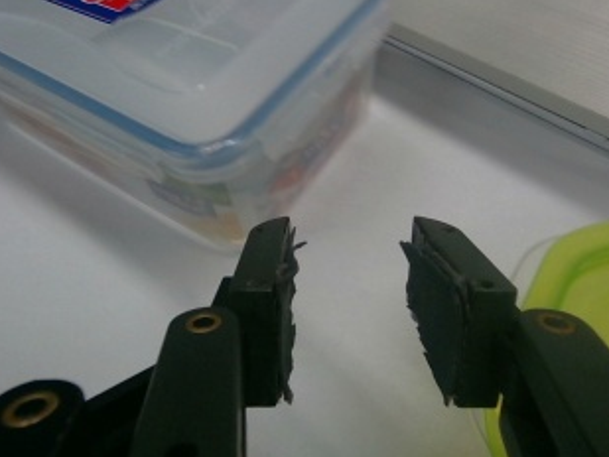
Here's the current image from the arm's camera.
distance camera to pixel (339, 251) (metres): 0.184
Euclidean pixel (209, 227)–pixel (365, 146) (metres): 0.086
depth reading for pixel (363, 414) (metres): 0.149
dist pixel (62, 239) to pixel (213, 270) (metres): 0.075
